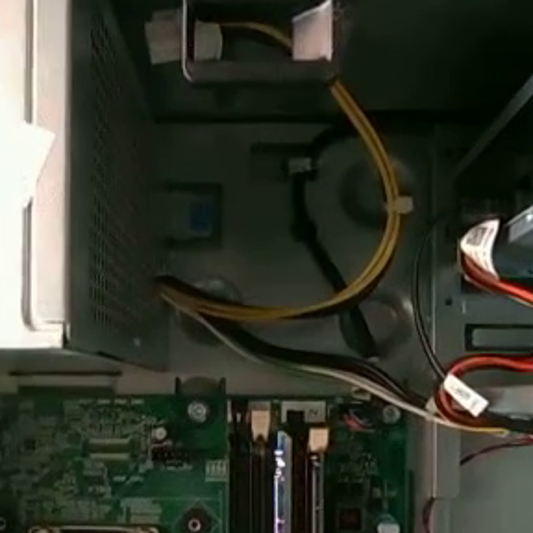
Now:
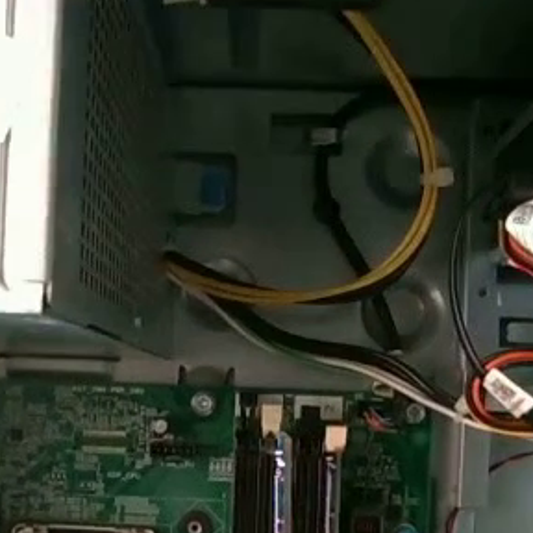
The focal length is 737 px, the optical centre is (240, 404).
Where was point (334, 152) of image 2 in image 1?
[309, 178]
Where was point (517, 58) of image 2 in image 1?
[469, 93]
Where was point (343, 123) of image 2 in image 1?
[317, 152]
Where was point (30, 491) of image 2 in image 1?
[43, 496]
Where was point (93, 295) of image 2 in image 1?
[102, 327]
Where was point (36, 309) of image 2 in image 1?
[57, 345]
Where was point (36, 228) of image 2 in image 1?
[55, 279]
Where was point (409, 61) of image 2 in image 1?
[372, 101]
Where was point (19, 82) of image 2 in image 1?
[37, 160]
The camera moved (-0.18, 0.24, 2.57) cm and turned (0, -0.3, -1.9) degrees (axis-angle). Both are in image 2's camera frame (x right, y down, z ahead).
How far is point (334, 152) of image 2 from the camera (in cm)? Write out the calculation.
Match in image 1: (309, 178)
Lens distortion: small
Without the rotation = (309, 178) rotated by (0, 0.3, 1.9) degrees = (320, 180)
Shift in y = 180 − 152 = 28 px
Pixels from centre = 180 − 404 = -224 px
Depth = (focal length × move down − pixels from centre × move ahead) ÷ shift = (737 × 0.24 − (-224) × 2.57) ÷ 28 = (176.88 − (-575.68)) ÷ 28 = 752.56 ÷ 28 = 26.9 cm
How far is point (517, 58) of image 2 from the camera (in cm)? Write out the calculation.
Match in image 1: (469, 93)
Lens distortion: small
Without the rotation = (469, 93) rotated by (0, 0.3, 1.9) degrees = (483, 100)
Shift in y = 100 − 58 = 42 px
Pixels from centre = 100 − 404 = -304 px
Depth = (focal length × move down − pixels from centre × move ahead) ÷ shift = (737 × 0.24 − (-304) × 2.57) ÷ 42 = (176.88 − (-781.28)) ÷ 42 = 958.16 ÷ 42 = 22.8 cm
